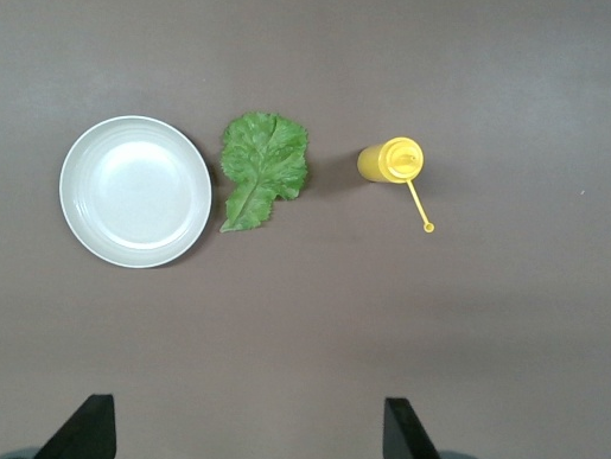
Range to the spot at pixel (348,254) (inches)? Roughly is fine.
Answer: The spot at pixel (348,254) sits about 25 inches away.
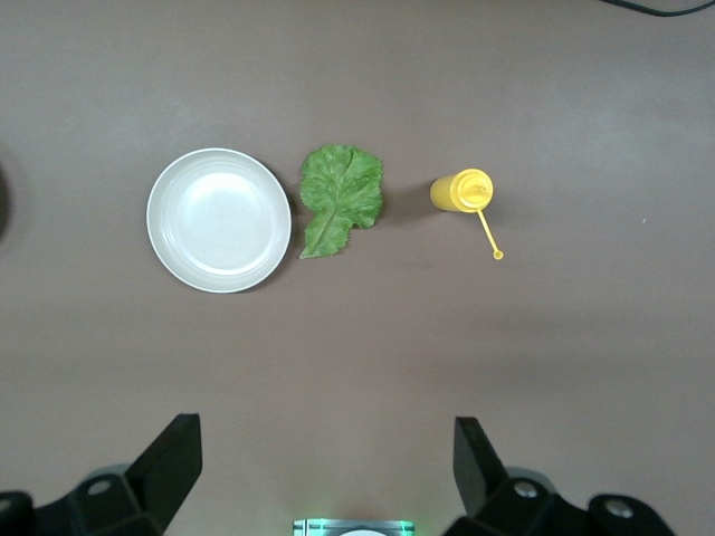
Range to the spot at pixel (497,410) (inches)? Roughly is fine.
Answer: The spot at pixel (497,410) sits about 26 inches away.
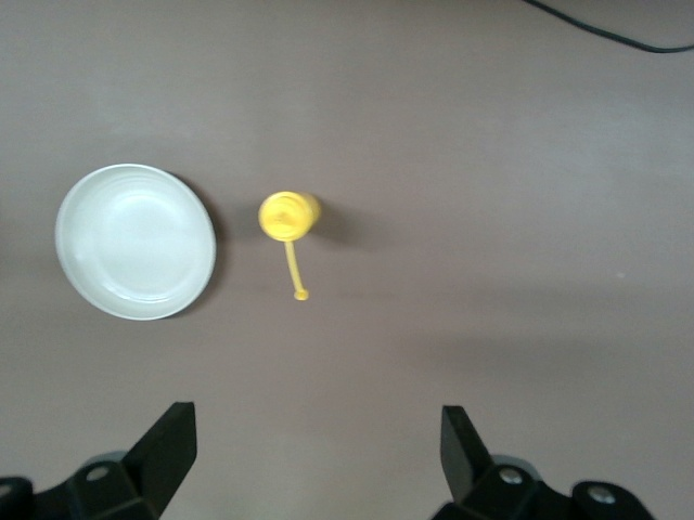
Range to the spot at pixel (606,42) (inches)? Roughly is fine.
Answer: The spot at pixel (606,42) sits about 19 inches away.
